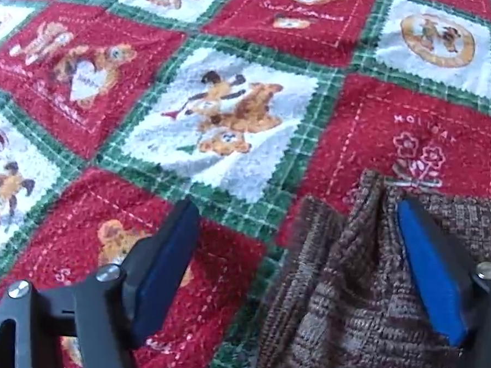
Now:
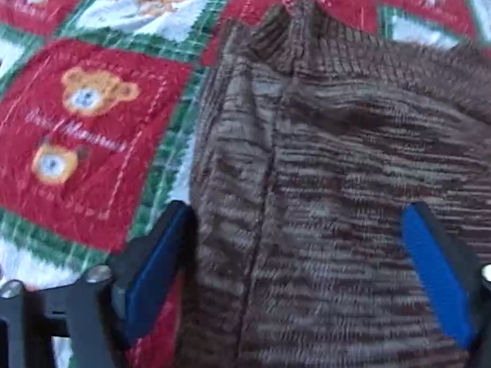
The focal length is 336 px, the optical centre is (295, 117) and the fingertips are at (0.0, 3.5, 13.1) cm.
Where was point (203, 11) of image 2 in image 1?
[286, 154]
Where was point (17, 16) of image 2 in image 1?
[57, 119]
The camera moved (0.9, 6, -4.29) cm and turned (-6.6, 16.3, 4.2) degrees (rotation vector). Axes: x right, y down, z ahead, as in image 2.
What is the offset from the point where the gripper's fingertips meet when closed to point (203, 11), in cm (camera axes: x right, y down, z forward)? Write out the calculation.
Same point in image 1: (286, 154)
Lens distortion: small
Without the rotation = (286, 154) rotated by (6.6, -16.3, -4.2) degrees = (189, 120)
Shift in y = 120 - 11 = 109 px
Pixels from centre = 120 - 117 = 3 px
Depth = (focal length × move down - pixels from centre × move ahead) / shift = (336 × 6 - 3 × (-4.29)) / 109 = (2016 - (-12.87)) / 109 = 2028.87 / 109 = 18.6 cm
Right of the camera ≈ -5.4 cm
Down from the camera ≈ -6.3 cm
From the fingertips = (right, down, depth) - fingertips = (-5.4, -6.3, 18.6) - (0.0, 3.5, 13.1) = (-5.4, -9.8, 5.5) cm
Between the fingers? no
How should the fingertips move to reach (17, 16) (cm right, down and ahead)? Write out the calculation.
Same point in image 1: (57, 119)
Lens distortion: too large to triangulate
Depth by eye ≈ 14.5 cm
Right of the camera ≈ -16.9 cm
Down from the camera ≈ -6.2 cm
From the fingertips = (right, down, depth) - fingertips = (-16.9, -6.2, 14.5) - (0.0, 3.5, 13.1) = (-16.9, -9.7, 1.4) cm
Between the fingers? no
